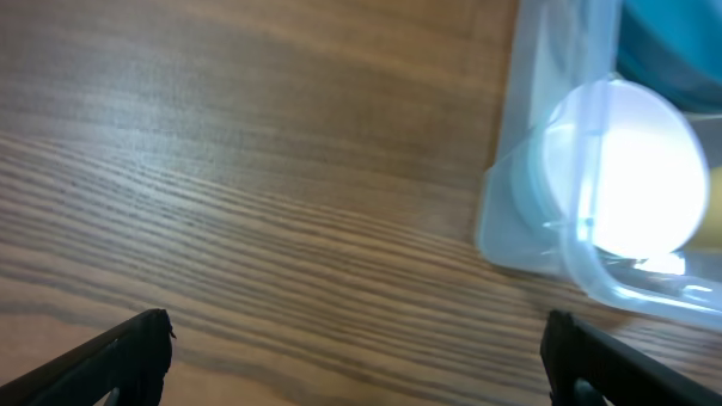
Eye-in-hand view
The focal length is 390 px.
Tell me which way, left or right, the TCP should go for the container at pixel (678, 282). Right
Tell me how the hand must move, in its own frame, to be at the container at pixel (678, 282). 0.259 meters to the right / 0.130 meters down / 0.177 meters forward
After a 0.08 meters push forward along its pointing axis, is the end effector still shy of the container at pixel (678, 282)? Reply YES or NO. YES
